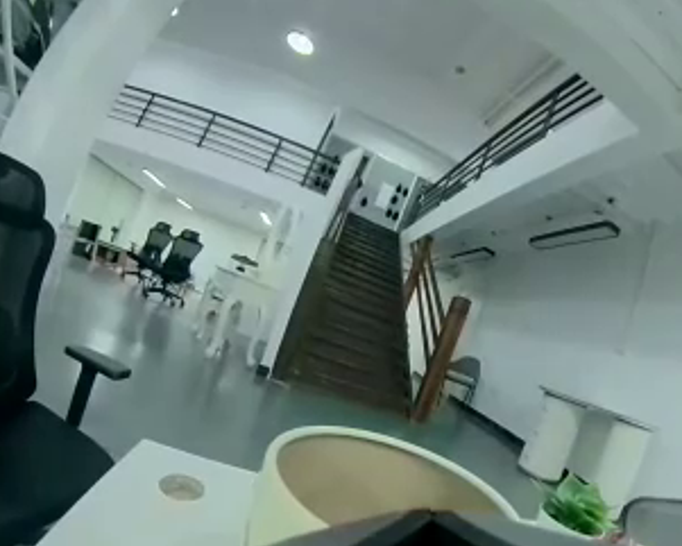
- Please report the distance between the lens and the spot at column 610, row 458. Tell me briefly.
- 1.56 m.
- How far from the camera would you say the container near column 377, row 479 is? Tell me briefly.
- About 0.26 m.
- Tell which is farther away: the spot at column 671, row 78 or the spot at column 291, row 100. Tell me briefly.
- the spot at column 291, row 100
